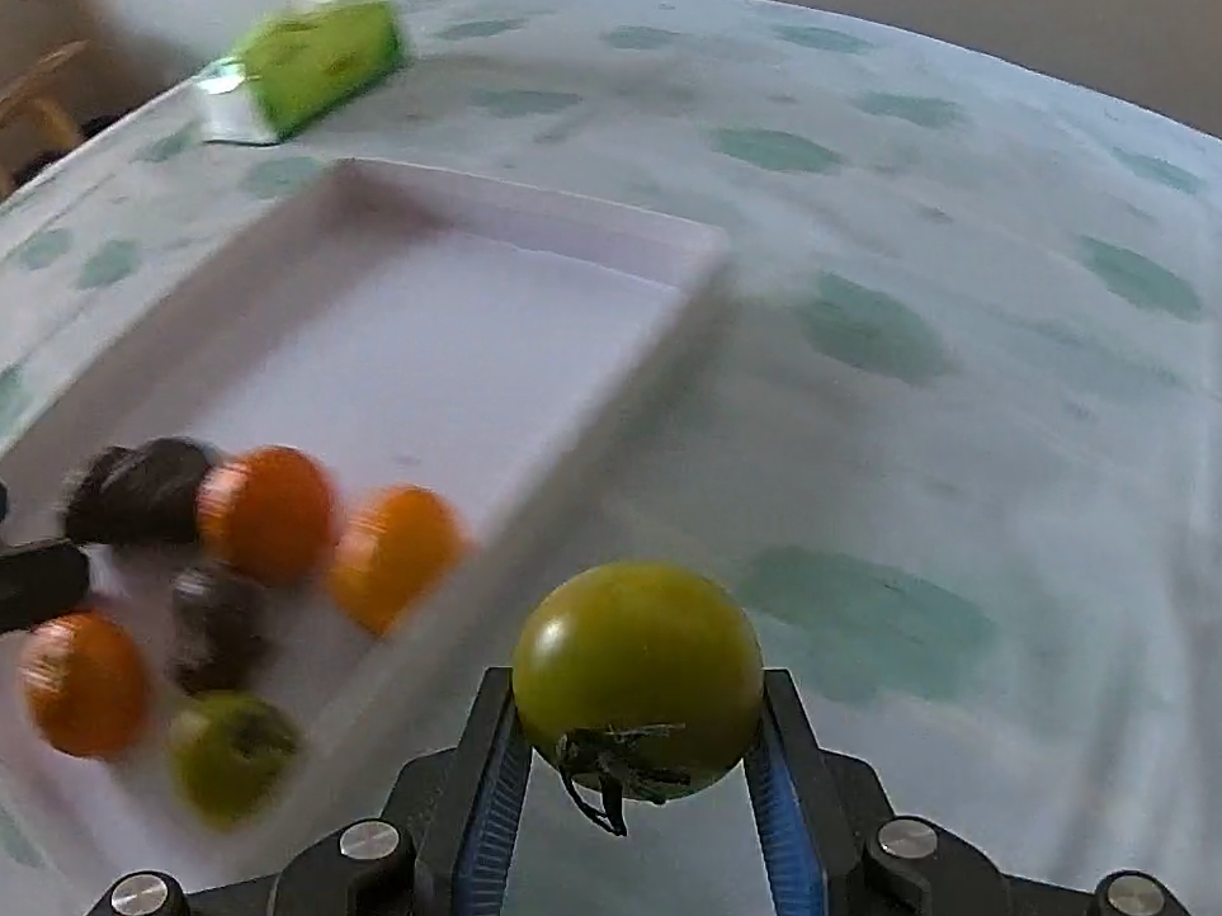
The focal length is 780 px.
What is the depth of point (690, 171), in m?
0.353
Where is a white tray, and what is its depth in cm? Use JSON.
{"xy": [466, 338], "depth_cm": 28.4}
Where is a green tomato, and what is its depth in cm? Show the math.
Location: (636, 664)
Edge pixels: (513, 682), (762, 682)
Size in the image = 762 - 513 = 249 px
Physical size: about 3.5 cm
Distance from the camera = focal length * physical size / size in the image = 780 * 3.5 / 249 = 11.0 cm
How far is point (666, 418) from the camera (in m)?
0.253
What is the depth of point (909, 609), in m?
0.202
